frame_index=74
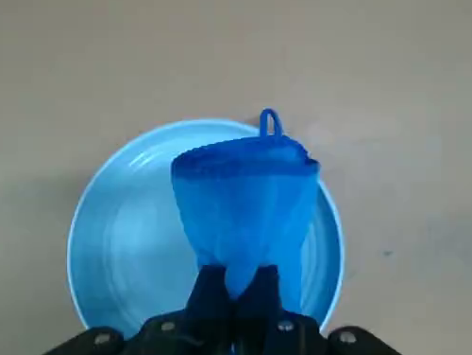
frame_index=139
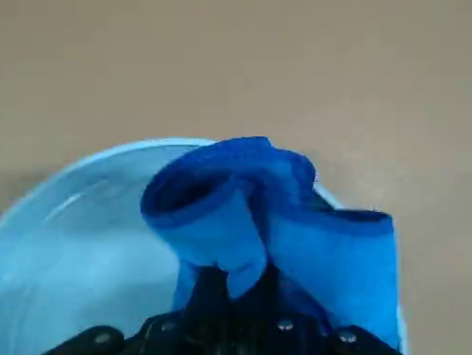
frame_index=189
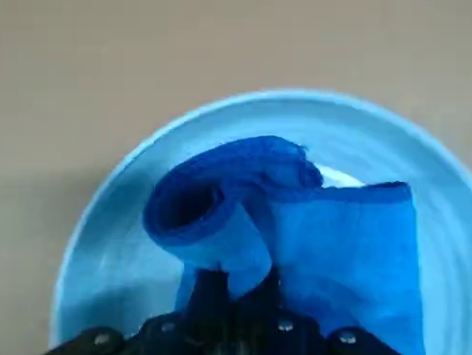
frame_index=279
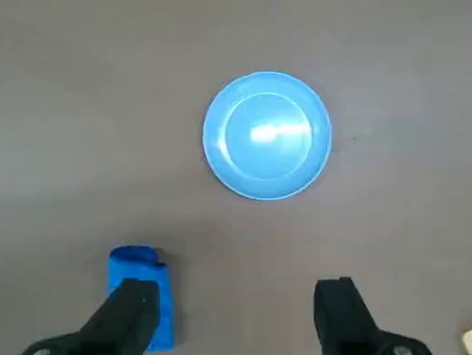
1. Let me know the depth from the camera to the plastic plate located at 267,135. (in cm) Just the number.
57.8
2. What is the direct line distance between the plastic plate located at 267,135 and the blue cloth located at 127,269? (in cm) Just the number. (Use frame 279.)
30.4
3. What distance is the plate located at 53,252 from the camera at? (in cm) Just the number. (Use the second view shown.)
17.7
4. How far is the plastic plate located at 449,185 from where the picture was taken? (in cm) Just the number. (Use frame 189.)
15.0
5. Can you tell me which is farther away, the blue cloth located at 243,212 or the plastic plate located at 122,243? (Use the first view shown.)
plastic plate
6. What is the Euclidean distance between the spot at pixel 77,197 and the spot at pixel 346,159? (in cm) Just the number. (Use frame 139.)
13.2
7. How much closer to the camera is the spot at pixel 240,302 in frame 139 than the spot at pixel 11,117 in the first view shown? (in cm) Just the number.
17.9
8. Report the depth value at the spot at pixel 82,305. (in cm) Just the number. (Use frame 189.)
16.3
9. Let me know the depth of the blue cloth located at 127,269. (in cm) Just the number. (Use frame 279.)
58.5
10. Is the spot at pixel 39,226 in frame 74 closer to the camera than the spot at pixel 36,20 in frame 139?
No
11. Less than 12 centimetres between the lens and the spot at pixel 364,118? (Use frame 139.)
No
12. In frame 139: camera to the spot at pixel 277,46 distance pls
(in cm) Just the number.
19.1
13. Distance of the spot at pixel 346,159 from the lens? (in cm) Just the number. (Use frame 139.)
18.7
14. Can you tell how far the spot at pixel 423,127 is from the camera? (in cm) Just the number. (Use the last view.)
56.6
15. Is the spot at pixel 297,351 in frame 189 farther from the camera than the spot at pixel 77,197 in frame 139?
No
